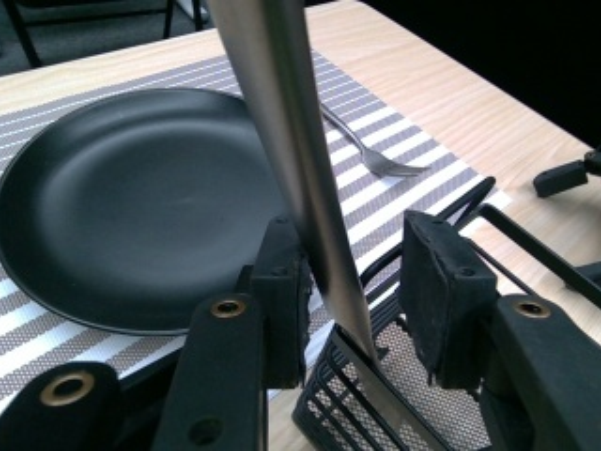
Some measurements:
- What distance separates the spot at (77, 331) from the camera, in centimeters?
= 23.2
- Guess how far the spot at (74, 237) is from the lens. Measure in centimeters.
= 25.8
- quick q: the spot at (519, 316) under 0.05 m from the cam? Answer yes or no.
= No.
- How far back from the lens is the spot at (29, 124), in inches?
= 12.9
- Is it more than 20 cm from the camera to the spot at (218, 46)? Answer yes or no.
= Yes.
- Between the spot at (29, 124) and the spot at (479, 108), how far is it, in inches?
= 16.3
